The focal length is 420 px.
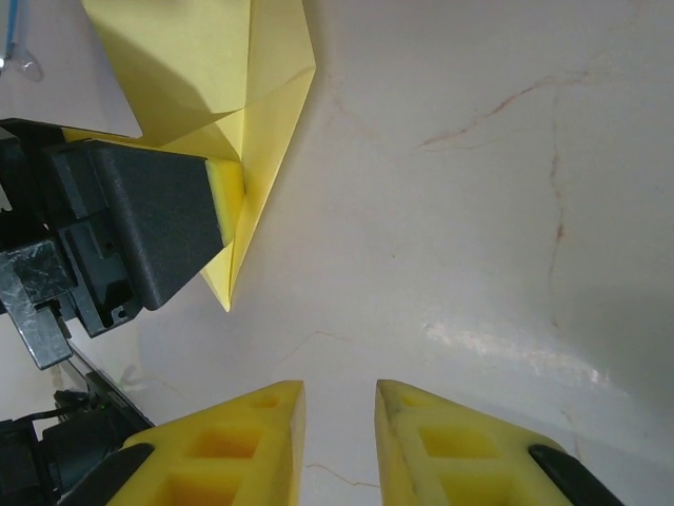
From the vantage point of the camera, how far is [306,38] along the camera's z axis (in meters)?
0.143

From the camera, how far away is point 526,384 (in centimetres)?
11.3

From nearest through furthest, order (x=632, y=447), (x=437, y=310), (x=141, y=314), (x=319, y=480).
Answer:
(x=632, y=447), (x=437, y=310), (x=319, y=480), (x=141, y=314)

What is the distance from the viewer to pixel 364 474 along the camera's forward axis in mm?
170

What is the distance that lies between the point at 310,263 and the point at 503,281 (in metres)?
0.079

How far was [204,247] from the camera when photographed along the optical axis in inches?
6.19

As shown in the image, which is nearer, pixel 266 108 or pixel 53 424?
pixel 266 108

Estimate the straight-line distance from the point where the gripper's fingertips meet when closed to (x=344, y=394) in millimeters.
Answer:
78

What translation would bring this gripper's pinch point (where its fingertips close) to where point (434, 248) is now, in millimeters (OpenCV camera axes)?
(29, -35, 32)

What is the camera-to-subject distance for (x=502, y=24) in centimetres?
10.0

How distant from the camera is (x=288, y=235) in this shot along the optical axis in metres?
0.175

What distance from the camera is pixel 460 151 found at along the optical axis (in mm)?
114

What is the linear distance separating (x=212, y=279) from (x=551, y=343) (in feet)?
0.542

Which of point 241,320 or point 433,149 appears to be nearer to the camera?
point 433,149

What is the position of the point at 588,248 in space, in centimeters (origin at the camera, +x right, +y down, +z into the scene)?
(5.9, -0.1, 9.6)

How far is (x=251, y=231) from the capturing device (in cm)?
18.8

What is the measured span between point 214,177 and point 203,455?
0.108 metres

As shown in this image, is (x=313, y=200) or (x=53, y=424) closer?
(x=313, y=200)

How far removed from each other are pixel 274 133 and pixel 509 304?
10.7 centimetres

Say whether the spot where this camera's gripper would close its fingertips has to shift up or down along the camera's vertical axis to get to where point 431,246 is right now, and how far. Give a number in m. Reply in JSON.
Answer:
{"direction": "up", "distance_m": 0.036}

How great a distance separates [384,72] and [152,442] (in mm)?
114

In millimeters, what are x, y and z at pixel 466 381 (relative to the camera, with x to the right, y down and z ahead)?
(40, 39, 127)

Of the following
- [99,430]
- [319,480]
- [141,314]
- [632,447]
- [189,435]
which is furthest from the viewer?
[99,430]

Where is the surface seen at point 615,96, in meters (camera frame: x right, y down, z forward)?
(0.060, -0.033, 0.087)

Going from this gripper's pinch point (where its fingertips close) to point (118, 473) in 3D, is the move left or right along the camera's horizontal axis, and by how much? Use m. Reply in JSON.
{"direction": "left", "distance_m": 0.032}

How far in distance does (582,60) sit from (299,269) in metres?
0.119

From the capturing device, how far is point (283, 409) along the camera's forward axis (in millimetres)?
76
